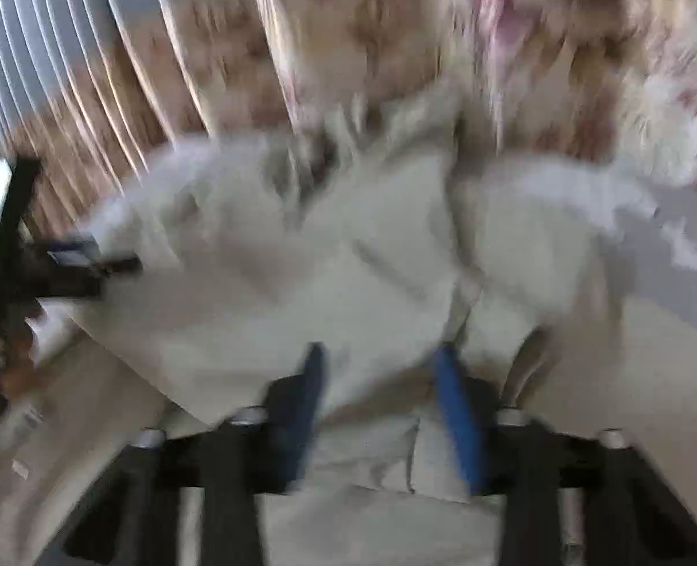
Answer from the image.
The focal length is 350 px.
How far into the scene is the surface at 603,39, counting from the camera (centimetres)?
Its depth is about 24.3 centimetres.
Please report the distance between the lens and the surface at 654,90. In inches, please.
Close to 9.1 inches.
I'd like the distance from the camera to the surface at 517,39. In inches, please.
Close to 10.1 inches.
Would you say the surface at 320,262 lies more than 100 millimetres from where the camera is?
Yes
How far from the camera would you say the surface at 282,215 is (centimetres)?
It's roughly 26.9 centimetres from the lens.
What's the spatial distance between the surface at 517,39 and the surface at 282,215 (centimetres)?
Looks like 28.5 centimetres.
